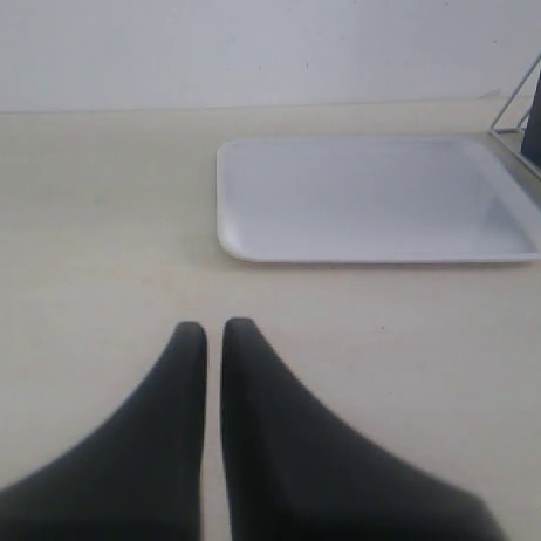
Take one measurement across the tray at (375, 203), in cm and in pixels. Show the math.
True size: about 27.0 cm
Opposite edges: (217, 199), (532, 199)
Apparent size = 532 - 217 = 315 px
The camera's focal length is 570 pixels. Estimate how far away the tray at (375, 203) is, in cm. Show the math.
Distance from the camera = focal length * true size / apparent size = 570 * 27.0 / 315 = 48.9 cm
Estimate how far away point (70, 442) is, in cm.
31.1
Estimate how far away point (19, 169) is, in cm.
56.8
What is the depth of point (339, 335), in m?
0.375
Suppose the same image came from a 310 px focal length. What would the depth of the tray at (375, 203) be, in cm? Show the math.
Distance from the camera = focal length * true size / apparent size = 310 * 27.0 / 315 = 26.6 cm
